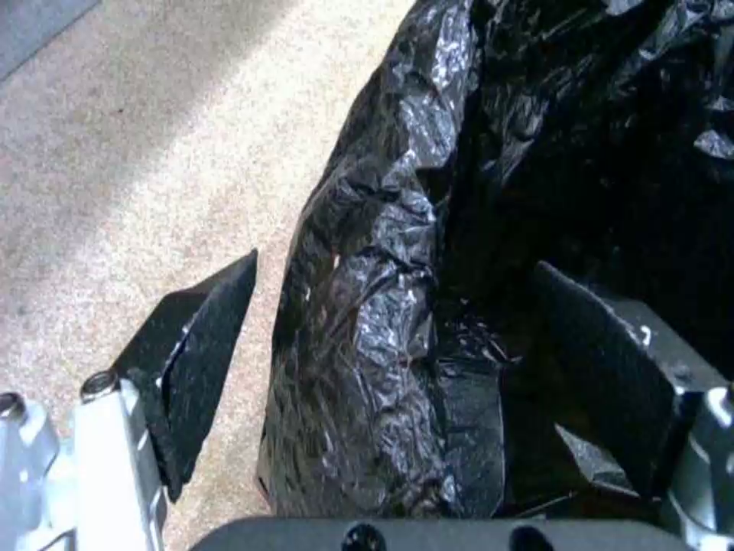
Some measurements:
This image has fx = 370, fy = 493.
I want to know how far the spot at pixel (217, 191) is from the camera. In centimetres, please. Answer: Somewhere near 34.7cm.
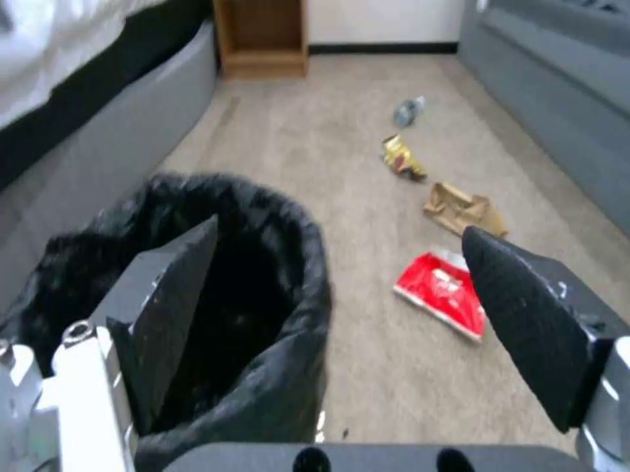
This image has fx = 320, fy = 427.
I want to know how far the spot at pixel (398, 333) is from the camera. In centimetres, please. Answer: Somewhere near 57.8cm.
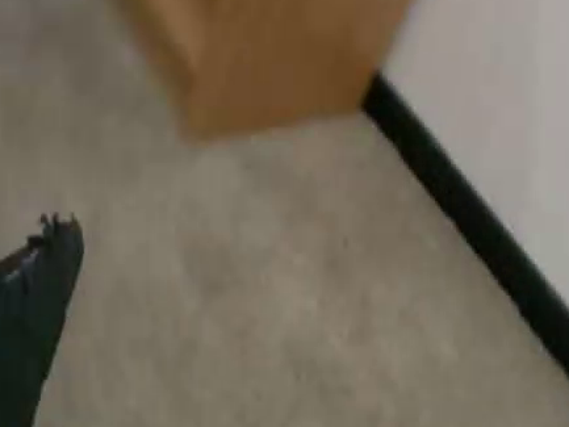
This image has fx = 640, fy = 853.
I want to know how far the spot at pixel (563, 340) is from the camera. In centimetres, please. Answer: Somewhere near 75.4cm.
